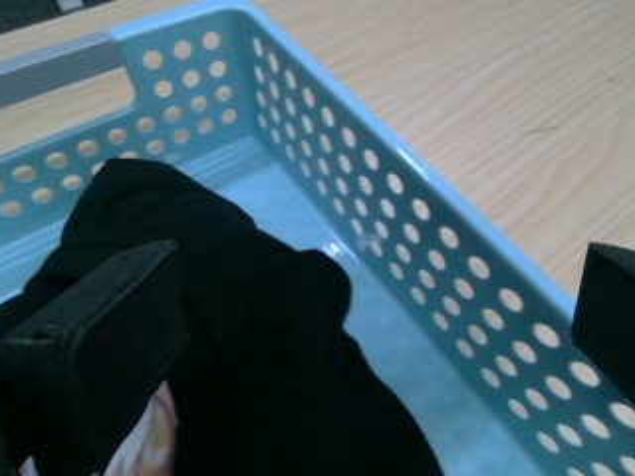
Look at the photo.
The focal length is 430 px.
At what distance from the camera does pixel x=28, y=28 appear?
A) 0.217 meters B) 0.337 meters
B) 0.337 meters
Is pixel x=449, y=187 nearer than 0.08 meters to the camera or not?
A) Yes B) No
B) No
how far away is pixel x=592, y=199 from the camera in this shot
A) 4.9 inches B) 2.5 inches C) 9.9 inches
C) 9.9 inches
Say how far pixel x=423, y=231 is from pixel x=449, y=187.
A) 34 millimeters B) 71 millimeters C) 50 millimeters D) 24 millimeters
D) 24 millimeters
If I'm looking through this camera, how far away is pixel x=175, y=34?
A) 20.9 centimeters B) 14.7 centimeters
A) 20.9 centimeters
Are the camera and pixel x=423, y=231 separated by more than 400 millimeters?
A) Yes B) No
B) No
